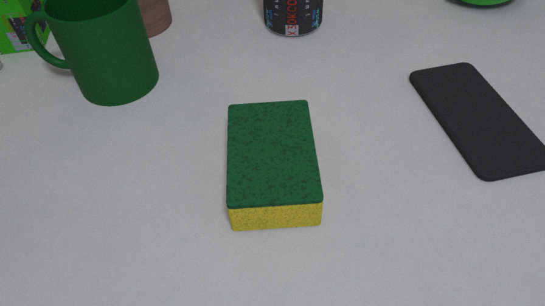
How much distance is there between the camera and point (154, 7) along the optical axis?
50.7cm

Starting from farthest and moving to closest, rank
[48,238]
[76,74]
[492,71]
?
[492,71] → [76,74] → [48,238]

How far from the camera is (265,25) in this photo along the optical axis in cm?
53.0

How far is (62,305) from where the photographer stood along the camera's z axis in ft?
0.995

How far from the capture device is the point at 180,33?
1.749 ft

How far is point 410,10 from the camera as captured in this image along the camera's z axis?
1.802 feet

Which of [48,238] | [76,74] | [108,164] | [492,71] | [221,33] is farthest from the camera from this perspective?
[221,33]

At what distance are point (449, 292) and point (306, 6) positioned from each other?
0.340 meters

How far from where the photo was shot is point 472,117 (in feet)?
1.320

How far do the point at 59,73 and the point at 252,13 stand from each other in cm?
25.0

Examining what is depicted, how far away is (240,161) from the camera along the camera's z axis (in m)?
0.336

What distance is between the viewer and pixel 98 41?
15.23 inches

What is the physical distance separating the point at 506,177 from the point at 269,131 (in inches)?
8.19

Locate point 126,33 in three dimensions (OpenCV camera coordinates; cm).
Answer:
(-14.0, -11.4, 39.9)

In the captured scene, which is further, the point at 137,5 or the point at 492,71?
the point at 492,71

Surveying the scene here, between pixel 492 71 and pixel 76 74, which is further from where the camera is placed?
pixel 492 71

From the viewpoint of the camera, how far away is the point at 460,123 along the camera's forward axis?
39.8 centimetres

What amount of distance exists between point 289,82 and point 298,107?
0.091 meters

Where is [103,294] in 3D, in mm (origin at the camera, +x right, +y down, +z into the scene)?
(-124, 104, 307)

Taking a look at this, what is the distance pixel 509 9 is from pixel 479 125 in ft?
0.802

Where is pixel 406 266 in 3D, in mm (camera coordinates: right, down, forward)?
(100, 85, 313)

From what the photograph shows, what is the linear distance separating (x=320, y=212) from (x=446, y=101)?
193mm

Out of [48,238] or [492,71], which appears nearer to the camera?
[48,238]
